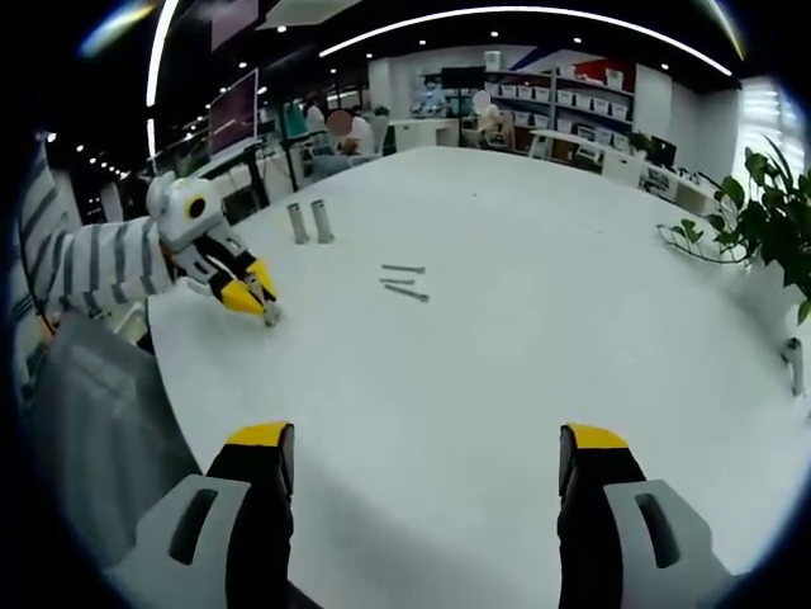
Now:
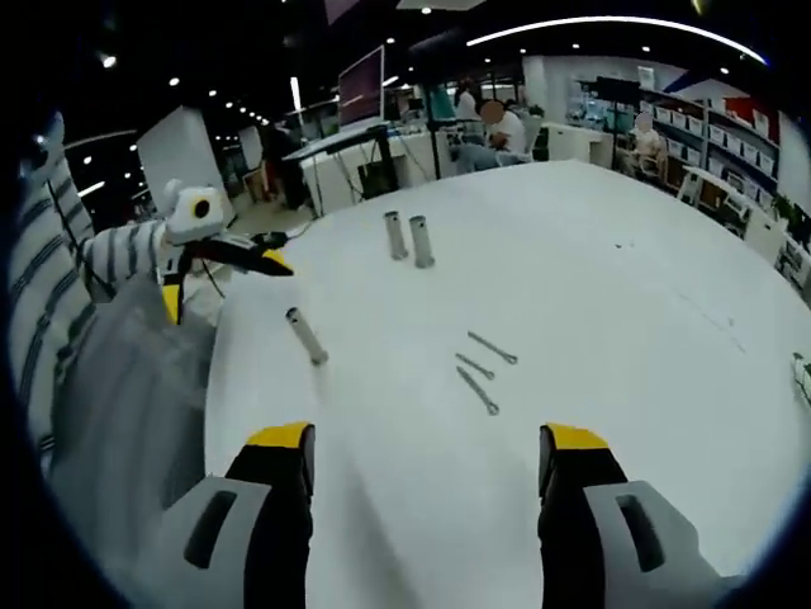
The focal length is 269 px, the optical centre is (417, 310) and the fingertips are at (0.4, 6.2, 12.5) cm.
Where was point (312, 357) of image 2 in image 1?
[264, 320]
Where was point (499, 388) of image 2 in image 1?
[422, 287]
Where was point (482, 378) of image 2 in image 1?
[406, 285]
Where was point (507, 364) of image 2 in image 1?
[420, 274]
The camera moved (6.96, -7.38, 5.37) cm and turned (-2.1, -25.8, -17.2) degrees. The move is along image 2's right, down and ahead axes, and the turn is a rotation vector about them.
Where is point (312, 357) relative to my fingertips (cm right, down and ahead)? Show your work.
Match in image 1: (264, 320)
Lens distortion: too large to triangulate
Depth by eye ~ 23.7 cm
Right of the camera ~ -9.9 cm
Down from the camera ~ 4.4 cm
From the fingertips = (right, down, depth) - fingertips = (-9.9, 4.4, 23.7) - (0.4, 6.2, 12.5) = (-10.3, -1.8, 11.2) cm
Between the fingers? no
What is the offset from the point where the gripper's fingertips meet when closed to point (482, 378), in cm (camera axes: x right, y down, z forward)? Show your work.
Match in image 1: (406, 285)
Lens distortion: small
Without the rotation = (406, 285) rotated by (2.1, 25.8, 17.2) degrees = (543, 289)
Parallax in y = 289 - 378 = -89 px
Pixels from centre = 289 - 310 = -21 px
Depth = (focal length * move down - pixels from centre * move ahead) / parallax = (269 * (-7.38) - (-21) * 5.37) / (-89) = (-1985.22 - (-112.77)) / (-89) = -1872.45 / (-89) = 21.0 cm
Right of the camera ~ 5.3 cm
Down from the camera ~ 5.6 cm
From the fingertips = (right, down, depth) - fingertips = (5.3, 5.6, 21.0) - (0.4, 6.2, 12.5) = (4.9, -0.6, 8.5) cm
Between the fingers? no
